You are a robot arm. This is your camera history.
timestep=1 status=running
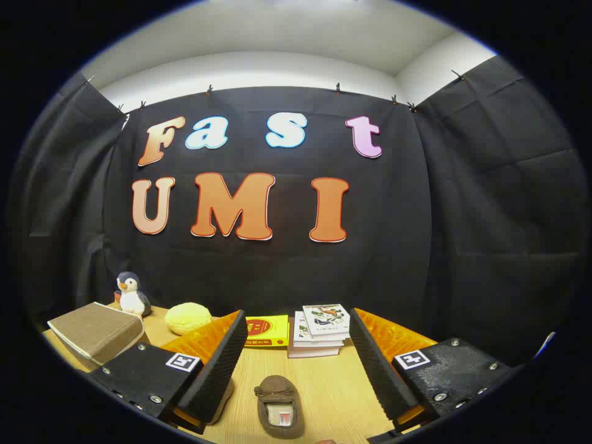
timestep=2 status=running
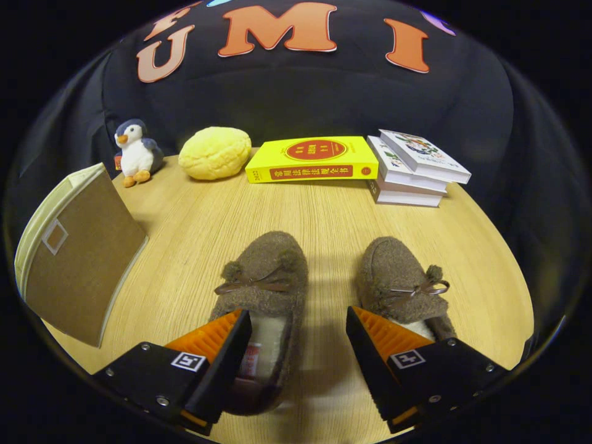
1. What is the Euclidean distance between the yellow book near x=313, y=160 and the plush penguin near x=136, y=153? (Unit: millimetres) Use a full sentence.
The vector from the yellow book near x=313, y=160 to the plush penguin near x=136, y=153 has a length of 477 millimetres.
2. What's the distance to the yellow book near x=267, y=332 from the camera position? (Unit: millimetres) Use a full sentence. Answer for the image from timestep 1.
From where the picture was taken, the yellow book near x=267, y=332 is about 506 millimetres away.
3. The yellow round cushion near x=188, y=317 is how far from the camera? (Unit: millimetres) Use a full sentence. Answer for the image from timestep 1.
The yellow round cushion near x=188, y=317 appears at a camera distance of 496 millimetres.
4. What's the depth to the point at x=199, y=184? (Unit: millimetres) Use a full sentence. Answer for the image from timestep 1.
From the lens, the point at x=199, y=184 is about 821 millimetres away.
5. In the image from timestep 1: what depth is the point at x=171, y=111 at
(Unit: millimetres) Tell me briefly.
The depth of the point at x=171, y=111 is 884 millimetres.
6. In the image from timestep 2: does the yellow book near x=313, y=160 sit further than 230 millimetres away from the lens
yes
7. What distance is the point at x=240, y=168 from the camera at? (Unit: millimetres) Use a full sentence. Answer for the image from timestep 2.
From the lens, the point at x=240, y=168 is about 439 millimetres away.
